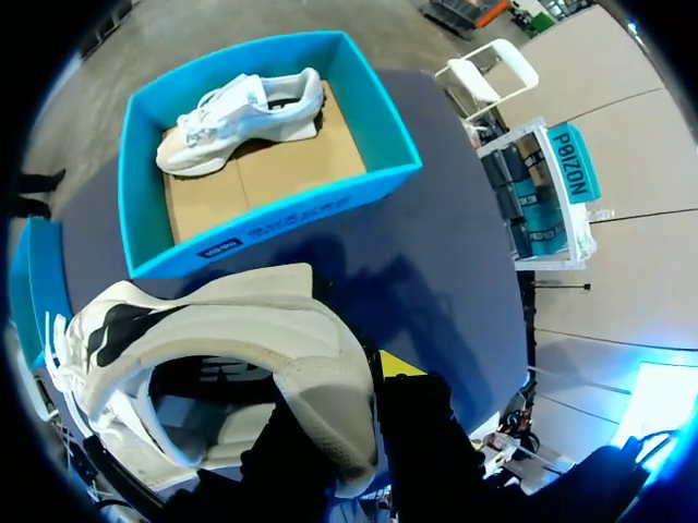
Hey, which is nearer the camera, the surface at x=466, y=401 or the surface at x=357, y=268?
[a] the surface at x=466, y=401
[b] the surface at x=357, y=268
b
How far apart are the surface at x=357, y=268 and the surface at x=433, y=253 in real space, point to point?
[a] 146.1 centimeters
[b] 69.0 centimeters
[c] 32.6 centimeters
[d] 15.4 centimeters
d
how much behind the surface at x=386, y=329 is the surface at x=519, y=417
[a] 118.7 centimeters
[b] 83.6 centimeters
a
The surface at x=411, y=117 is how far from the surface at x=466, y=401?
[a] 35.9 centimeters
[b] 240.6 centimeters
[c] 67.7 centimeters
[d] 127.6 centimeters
c
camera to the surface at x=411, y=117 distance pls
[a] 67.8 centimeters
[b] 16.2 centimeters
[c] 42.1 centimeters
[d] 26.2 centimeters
c
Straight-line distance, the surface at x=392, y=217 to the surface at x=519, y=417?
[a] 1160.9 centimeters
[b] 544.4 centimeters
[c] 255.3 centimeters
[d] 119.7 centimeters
c
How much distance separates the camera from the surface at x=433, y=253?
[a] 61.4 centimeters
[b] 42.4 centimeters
b
